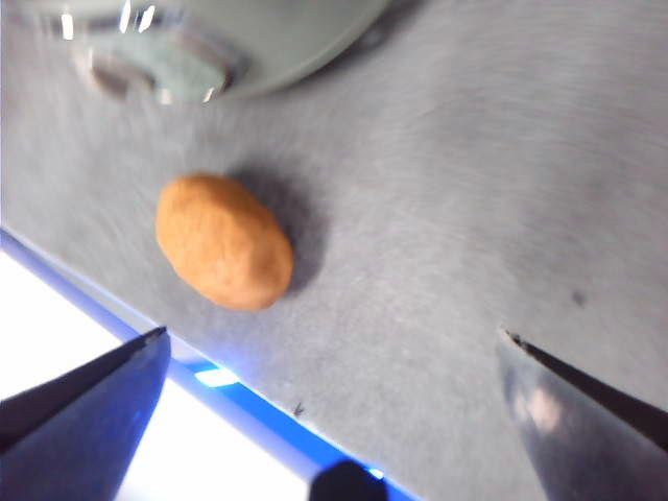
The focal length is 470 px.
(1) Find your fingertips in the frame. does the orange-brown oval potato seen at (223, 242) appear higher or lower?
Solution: higher
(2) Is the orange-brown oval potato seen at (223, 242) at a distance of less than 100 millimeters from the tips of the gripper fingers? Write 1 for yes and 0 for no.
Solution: 0
